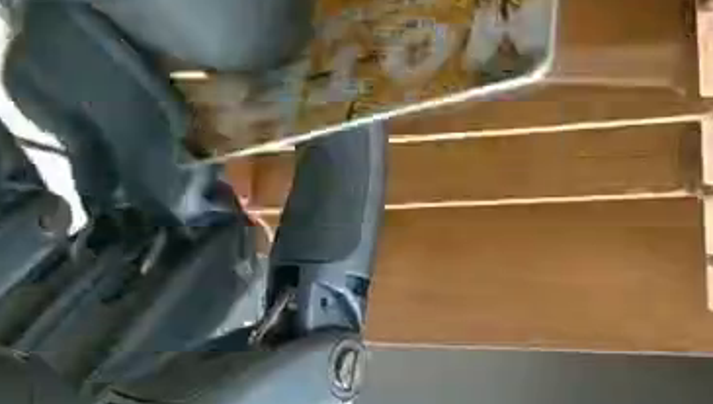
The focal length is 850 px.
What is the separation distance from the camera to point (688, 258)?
223mm

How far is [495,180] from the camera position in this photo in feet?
0.632

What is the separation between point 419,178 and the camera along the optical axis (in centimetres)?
20.0

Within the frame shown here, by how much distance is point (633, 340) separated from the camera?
222mm

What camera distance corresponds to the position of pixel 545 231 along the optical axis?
0.240 meters

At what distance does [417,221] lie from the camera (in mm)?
256

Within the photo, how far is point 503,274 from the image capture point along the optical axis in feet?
0.790

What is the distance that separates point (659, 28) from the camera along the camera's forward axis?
0.472 ft
